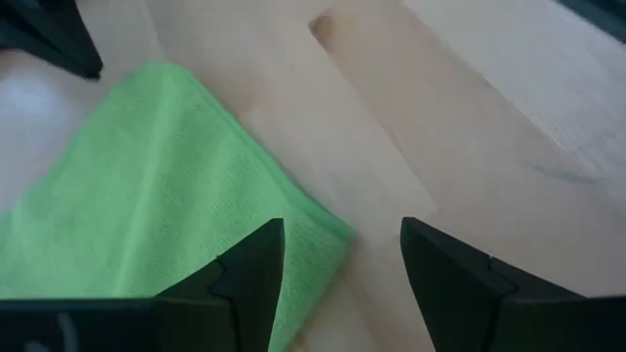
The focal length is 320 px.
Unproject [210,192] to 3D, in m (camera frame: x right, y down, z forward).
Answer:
(-0.053, 0.007, 0.159)

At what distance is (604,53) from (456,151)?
0.066 m

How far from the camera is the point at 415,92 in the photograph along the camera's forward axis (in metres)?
0.144

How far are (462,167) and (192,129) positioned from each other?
13.9 centimetres

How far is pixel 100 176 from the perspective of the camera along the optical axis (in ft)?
0.633

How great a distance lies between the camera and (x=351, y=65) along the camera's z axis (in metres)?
0.162

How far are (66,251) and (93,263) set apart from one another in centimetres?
2.8

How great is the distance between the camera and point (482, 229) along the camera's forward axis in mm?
114

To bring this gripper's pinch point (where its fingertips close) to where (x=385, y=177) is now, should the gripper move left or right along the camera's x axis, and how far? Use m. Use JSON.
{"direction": "right", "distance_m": 0.020}

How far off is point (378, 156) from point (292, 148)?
43 mm

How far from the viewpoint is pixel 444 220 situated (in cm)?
11.9

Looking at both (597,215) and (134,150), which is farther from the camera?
(134,150)

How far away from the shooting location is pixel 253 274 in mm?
69

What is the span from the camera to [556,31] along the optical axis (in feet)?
0.426

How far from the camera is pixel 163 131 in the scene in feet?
0.593

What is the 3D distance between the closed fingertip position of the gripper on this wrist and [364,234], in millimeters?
22

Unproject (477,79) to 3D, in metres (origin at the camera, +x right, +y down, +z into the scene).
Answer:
(0.070, -0.042, 0.135)

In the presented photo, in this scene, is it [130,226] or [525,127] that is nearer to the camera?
[525,127]

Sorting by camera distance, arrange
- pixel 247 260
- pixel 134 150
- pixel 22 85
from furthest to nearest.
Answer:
pixel 22 85, pixel 134 150, pixel 247 260

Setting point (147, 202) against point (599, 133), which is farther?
point (147, 202)

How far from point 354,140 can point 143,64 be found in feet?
0.598

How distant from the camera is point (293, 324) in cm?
12.5

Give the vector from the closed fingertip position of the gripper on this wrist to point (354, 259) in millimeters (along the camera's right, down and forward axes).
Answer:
(5, 13, 17)

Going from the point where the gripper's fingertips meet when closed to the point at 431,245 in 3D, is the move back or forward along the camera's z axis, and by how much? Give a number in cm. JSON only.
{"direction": "back", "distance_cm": 2.6}

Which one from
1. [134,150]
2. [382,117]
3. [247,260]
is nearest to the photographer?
[247,260]

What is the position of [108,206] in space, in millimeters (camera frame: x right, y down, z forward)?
(-120, 16, 182)

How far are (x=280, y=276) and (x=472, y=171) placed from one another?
0.083 m
